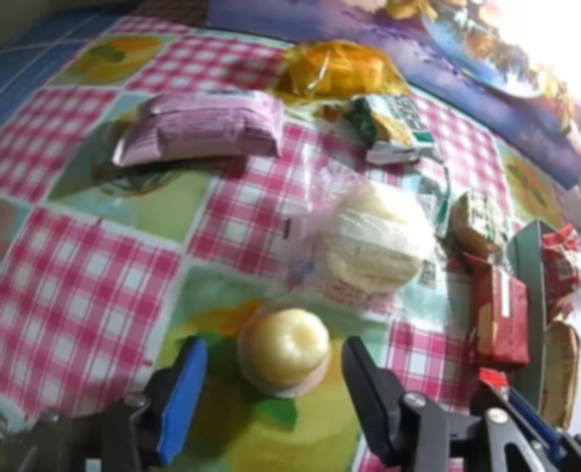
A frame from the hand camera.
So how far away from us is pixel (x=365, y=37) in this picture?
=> 10.4 inches.
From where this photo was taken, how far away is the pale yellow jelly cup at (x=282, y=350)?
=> 4.3 inches.
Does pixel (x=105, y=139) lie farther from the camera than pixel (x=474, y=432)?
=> Yep.
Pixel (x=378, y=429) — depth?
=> 2.8 inches.
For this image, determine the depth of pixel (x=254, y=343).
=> 4.5 inches.
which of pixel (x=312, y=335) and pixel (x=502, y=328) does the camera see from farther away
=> Pixel (x=502, y=328).
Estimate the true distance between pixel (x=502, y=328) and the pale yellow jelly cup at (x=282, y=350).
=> 5.5 inches.
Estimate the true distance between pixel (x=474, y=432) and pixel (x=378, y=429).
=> 1.2 inches.
